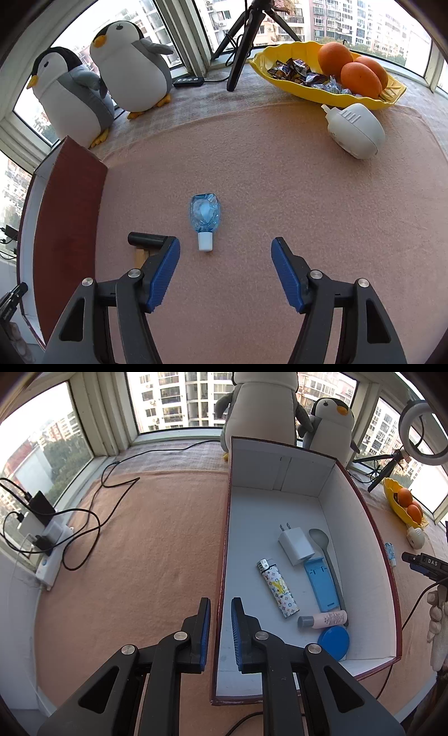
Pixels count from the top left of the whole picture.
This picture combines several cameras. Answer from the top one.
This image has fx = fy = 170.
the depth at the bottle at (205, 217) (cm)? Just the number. 16.2
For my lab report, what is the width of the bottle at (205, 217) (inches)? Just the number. 1.1
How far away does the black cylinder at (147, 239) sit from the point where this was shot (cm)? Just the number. 16.5
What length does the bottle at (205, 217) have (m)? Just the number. 0.056
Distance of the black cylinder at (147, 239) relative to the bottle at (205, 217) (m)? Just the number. 0.069
